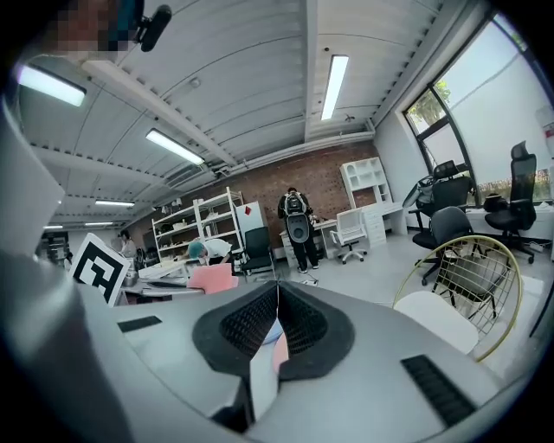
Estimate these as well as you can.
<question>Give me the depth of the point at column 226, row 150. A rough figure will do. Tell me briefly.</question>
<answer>Close to 9 feet.</answer>
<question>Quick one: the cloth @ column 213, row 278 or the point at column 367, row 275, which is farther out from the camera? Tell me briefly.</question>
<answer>Probably the point at column 367, row 275.</answer>
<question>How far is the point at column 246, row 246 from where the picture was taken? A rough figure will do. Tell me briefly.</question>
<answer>The camera is 8 feet from the point at column 246, row 246.</answer>
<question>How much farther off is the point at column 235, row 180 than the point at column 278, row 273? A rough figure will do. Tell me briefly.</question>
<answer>Just about 3 feet.</answer>
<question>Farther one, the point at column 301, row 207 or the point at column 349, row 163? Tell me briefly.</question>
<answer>The point at column 349, row 163 is the more distant one.</answer>
